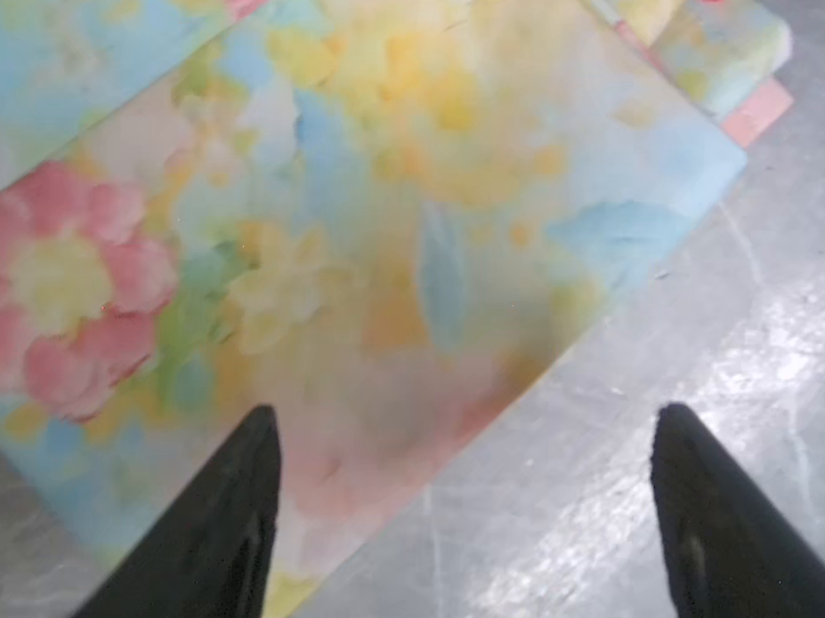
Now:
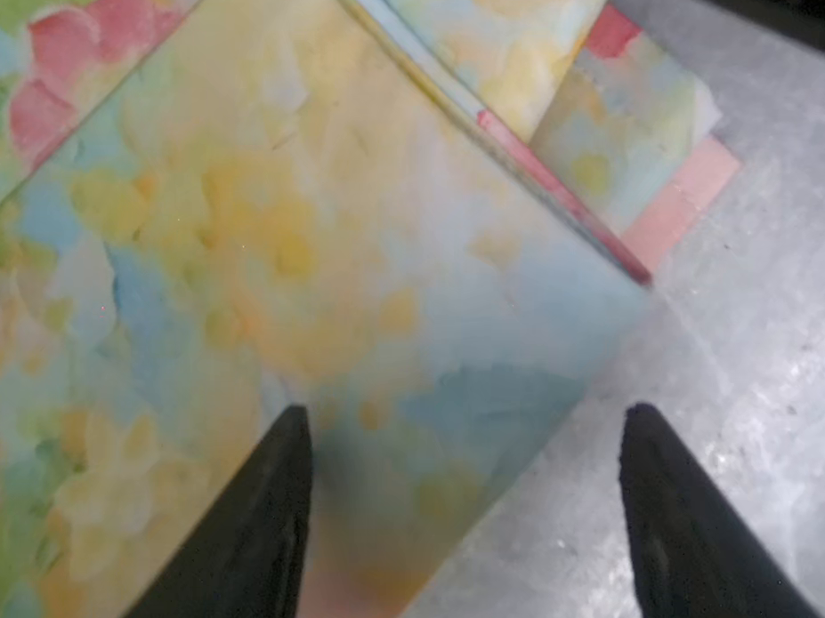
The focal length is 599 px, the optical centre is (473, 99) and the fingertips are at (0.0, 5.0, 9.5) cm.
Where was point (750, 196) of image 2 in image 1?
[791, 132]
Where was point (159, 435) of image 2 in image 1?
[327, 245]
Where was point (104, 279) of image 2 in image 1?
[289, 116]
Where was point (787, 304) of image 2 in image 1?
[809, 218]
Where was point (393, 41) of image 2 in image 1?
out of view
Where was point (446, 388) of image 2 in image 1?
[585, 217]
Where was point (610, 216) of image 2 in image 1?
[713, 111]
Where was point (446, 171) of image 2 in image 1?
[599, 55]
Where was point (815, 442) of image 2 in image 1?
[820, 326]
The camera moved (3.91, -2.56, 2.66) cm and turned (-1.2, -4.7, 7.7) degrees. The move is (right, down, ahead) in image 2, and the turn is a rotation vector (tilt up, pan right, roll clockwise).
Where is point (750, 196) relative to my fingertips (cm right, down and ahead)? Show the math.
In image 1: (791, 132)
Lens distortion: small
Corrected for the turn = (791, 132) rotated by (1.2, 4.7, -7.7) degrees = (858, 72)
Disparity in y = 72 - 196 = -124 px
Pixels from centre = 72 - 99 = -27 px
Depth = (focal length * move down - pixels from centre * move ahead) / disparity = (599 * (-2.56) - (-27) * 2.66) / (-124) = (-1533.44 - (-71.82)) / (-124) = -1461.62 / (-124) = 11.8 cm
Right of the camera = (x - centre x) * depth / focal length = (750 - 473) * 11.8 / 599 = 5.5 cm
Down from the camera = (y - centre y) * depth / focal length = (196 - 99) * 11.8 / 599 = 1.9 cm
Offset = (right, down, depth) - fingertips = (5.5, 1.9, 11.8) - (0.0, 5.0, 9.5) = (5.5, -3.1, 2.3) cm
Would the fingertips close on that exact spot? no
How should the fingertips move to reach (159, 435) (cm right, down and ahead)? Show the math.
In image 1: (327, 245)
Lens distortion: small
Corrected for the turn = (327, 245) rotated by (1.2, 4.7, -7.7) degrees = (398, 244)
Disparity in x = 398 - 159 = 239 px
Pixels from centre = 398 - 473 = -75 px
Depth = (focal length * move right - pixels from centre * move ahead) / disparity = (599 * 3.91 - (-75) * 2.66) / 239 = (2342.09 - (-199.5)) / 239 = 2541.59 / 239 = 10.6 cm
Right of the camera: about -5.5 cm
Down from the camera: about 5.6 cm
Offset = (right, down, depth) - fingertips = (-5.5, 5.6, 10.6) - (0.0, 5.0, 9.5) = (-5.5, 0.6, 1.1) cm
Would the fingertips close on that exact spot? no
